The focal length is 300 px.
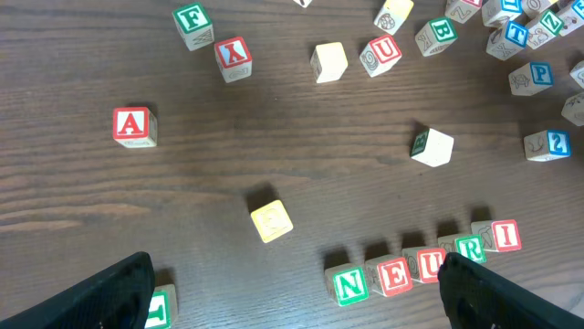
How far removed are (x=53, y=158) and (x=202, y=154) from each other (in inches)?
5.37

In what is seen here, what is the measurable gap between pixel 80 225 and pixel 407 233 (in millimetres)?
324

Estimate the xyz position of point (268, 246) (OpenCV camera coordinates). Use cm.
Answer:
(-2.5, 8.1, 29.5)

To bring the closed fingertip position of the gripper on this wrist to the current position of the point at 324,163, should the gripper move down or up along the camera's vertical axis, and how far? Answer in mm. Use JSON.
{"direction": "up", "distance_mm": 35}

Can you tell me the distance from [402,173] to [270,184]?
15.0 cm

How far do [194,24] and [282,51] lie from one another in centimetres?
9.8

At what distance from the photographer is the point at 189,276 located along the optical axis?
27.7cm

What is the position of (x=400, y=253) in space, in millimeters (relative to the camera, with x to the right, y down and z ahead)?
(113, 95, 316)

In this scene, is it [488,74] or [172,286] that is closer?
[172,286]

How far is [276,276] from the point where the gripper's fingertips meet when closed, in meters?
0.209

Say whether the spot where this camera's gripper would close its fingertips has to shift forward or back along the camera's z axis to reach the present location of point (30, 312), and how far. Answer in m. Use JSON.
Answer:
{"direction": "back", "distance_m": 0.034}

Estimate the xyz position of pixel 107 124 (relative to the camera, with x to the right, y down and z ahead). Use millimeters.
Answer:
(-185, -40, 292)

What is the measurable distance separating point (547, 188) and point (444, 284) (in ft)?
1.257

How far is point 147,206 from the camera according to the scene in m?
0.283

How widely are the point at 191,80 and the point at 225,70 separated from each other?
0.045 meters

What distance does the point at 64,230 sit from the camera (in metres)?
0.267

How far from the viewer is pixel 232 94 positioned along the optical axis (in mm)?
320

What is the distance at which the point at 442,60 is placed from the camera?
37.5cm

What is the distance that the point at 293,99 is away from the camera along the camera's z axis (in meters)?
0.330

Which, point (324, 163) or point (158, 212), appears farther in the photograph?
point (324, 163)

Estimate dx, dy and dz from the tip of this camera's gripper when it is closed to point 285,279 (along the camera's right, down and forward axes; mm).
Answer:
(-8, 78, 195)

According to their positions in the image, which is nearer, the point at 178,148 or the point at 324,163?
the point at 178,148

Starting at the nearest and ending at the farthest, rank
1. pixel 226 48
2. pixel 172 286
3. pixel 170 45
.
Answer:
pixel 172 286
pixel 226 48
pixel 170 45

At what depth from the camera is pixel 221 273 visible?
28.2 centimetres

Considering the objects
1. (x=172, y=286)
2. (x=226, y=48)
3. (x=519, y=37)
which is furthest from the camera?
(x=519, y=37)

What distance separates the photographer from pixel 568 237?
0.354 meters

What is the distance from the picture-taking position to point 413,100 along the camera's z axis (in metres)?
0.356
